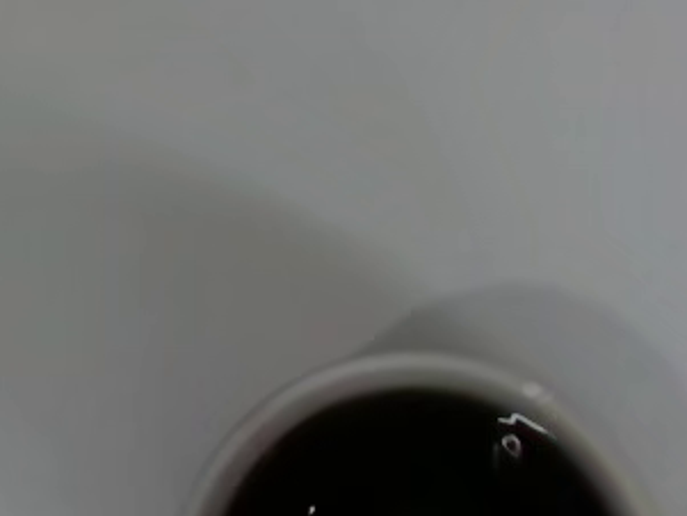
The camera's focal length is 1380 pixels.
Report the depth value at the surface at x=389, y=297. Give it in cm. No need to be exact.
31 cm
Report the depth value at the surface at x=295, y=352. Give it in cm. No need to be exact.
31 cm
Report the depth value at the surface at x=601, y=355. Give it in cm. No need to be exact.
31 cm
